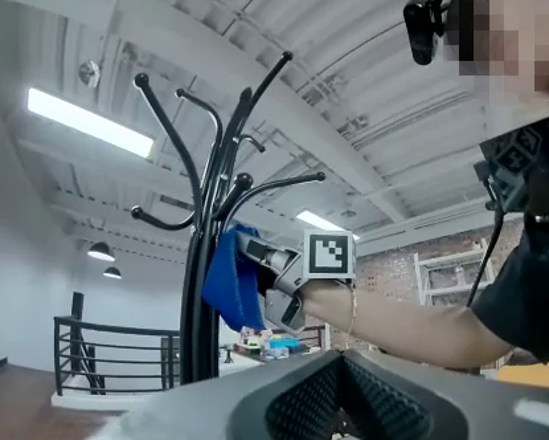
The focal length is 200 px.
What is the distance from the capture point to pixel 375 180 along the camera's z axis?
2.233 meters

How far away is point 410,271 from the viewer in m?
2.754

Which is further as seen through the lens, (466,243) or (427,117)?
(466,243)

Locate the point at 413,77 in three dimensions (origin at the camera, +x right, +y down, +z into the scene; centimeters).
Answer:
(105.6, -126.4, 125.6)

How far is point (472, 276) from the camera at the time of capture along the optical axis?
1.899 metres

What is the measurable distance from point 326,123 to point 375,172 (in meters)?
0.971

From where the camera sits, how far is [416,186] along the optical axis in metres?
2.458

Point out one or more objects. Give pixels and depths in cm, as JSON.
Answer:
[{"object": "pole", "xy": [193, 288], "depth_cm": 27.4}]

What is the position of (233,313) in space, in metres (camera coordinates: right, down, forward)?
(-0.054, 0.111, 0.234)

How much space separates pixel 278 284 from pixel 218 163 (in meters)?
0.241

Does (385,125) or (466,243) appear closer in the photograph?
(385,125)

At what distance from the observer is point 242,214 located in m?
3.330

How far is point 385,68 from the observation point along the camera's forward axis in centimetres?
127.7

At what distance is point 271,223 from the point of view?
3.613m

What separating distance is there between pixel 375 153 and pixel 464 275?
2.283 metres

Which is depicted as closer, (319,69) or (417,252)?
(319,69)

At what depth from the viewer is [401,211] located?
2.690 meters

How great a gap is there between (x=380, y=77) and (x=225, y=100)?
1.359 metres
